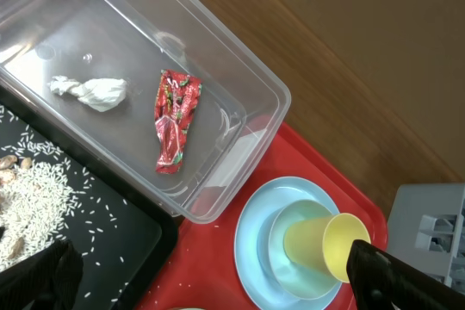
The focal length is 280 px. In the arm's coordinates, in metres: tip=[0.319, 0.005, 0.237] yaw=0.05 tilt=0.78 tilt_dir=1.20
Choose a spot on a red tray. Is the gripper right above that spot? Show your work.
Red tray: pixel (198, 283)
Where the gripper would land: (132, 232)
Offset right in the picture ≈ 0.081 m
Offset up in the picture ≈ -0.059 m
Picture right, in the arm's axes = (cos(yaw), sin(yaw)) = (cos(0.05), sin(0.05)) = (0.999, 0.050)
Picture up, in the arm's axes = (-sin(yaw), cos(yaw)) = (-0.050, 0.999)
Move = offset right · picture right + offset up · picture up = 0.081 · (0.999, 0.050) + (-0.059) · (-0.050, 0.999) = (0.084, -0.055) m
New position = tip + move = (0.319, 0.005) + (0.084, -0.055) = (0.403, -0.050) m
Distance to move = √(0.084² + (-0.055)²) = 0.100 m
Lined up (within 0.02 m)? 0.100 ≥ 0.02, so no
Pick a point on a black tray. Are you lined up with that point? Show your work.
Black tray: pixel (142, 238)
Where the gripper would land: (132, 232)
Offset right in the picture ≈ 0.012 m
Offset up in the picture ≈ -0.006 m
Picture right, in the arm's axes = (cos(yaw), sin(yaw)) = (cos(0.05), sin(0.05)) = (0.999, 0.050)
Picture up, in the arm's axes = (-sin(yaw), cos(yaw)) = (-0.050, 0.999)
Move = offset right · picture right + offset up · picture up = 0.012 · (0.999, 0.050) + (-0.006) · (-0.050, 0.999) = (0.012, -0.005) m
New position = tip + move = (0.319, 0.005) + (0.012, -0.005) = (0.331, 0.000) m
Distance to move = √(0.012² + (-0.005)²) = 0.013 m
Lined up (within 0.02 m)? 0.013 < 0.02, so yes
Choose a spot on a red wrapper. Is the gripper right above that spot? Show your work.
Red wrapper: pixel (178, 93)
Where the gripper would land: (132, 232)
Offset right in the picture ≈ 0.042 m
Offset up in the picture ≈ 0.173 m
Picture right, in the arm's axes = (cos(yaw), sin(yaw)) = (cos(0.05), sin(0.05)) = (0.999, 0.050)
Picture up, in the arm's axes = (-sin(yaw), cos(yaw)) = (-0.050, 0.999)
Move = offset right · picture right + offset up · picture up = 0.042 · (0.999, 0.050) + 0.173 · (-0.050, 0.999) = (0.033, 0.175) m
New position = tip + move = (0.319, 0.005) + (0.033, 0.175) = (0.352, 0.180) m
Distance to move = √(0.033² + 0.175²) = 0.178 m
Lined up (within 0.02 m)? 0.178 ≥ 0.02, so no
